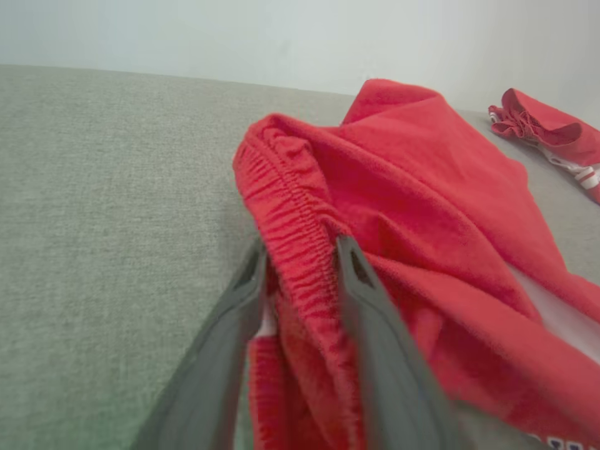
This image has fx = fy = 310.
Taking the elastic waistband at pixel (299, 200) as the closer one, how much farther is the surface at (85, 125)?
0.075 meters
